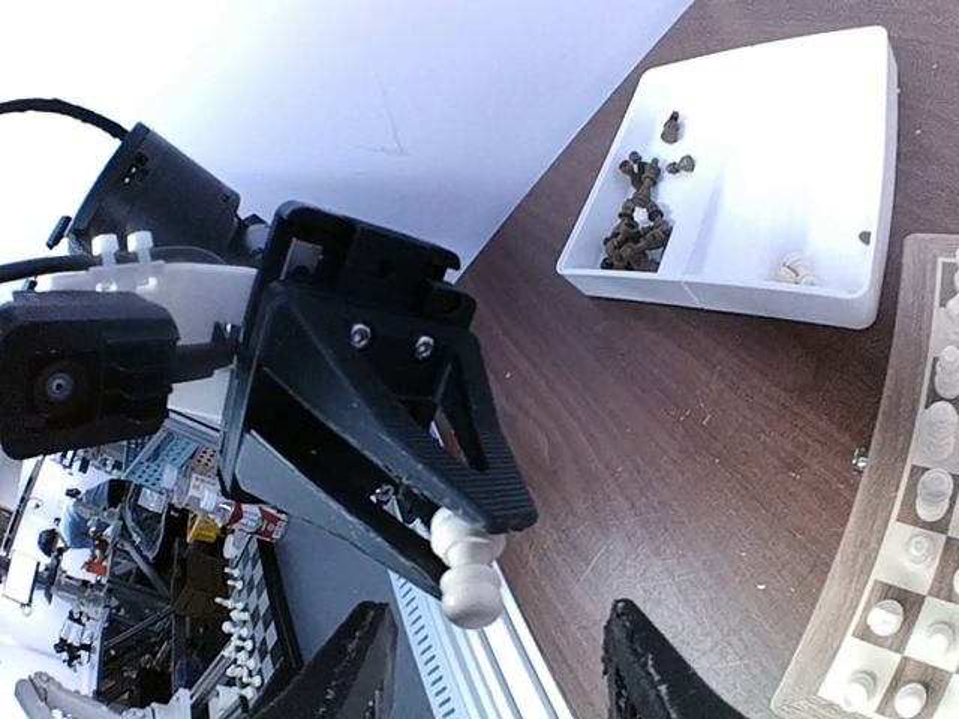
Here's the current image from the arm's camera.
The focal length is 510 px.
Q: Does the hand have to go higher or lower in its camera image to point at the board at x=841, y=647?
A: Down.
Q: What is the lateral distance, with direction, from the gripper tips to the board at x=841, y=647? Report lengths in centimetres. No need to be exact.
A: 17 centimetres right.
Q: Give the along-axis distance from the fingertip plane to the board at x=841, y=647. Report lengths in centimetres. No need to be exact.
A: 4 centimetres.
